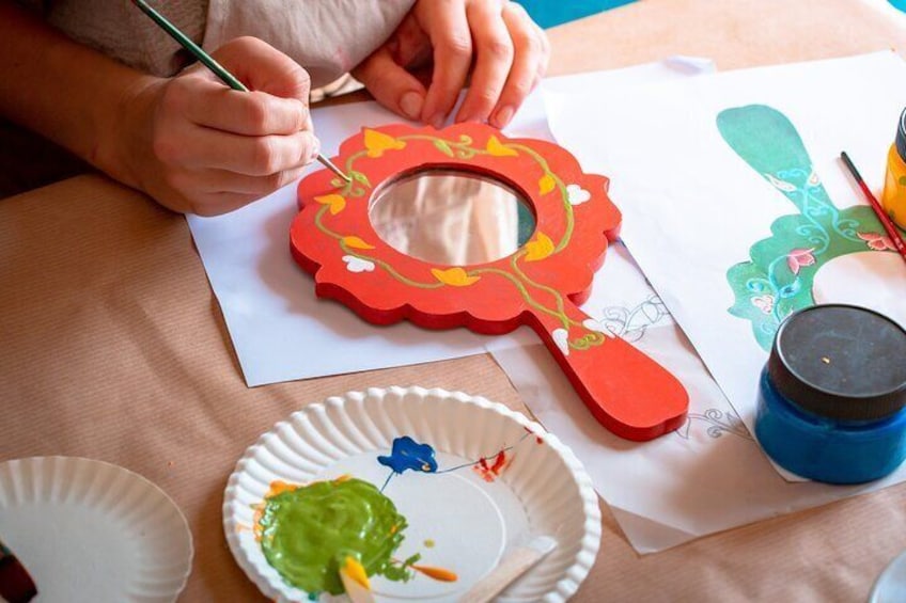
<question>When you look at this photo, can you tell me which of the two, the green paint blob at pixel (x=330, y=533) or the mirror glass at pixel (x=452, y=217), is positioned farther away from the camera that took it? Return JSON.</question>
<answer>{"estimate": "mirror glass"}</answer>
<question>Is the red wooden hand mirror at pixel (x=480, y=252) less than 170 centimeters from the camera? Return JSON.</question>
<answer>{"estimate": true}</answer>
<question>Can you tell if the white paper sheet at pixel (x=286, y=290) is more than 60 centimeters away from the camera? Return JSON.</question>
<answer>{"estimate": true}</answer>
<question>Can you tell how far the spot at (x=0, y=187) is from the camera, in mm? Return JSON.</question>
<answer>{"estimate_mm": 993}</answer>
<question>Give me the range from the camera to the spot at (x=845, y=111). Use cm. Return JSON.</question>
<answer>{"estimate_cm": 98.9}</answer>
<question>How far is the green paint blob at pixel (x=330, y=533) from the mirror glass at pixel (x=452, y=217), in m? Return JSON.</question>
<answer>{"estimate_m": 0.216}</answer>
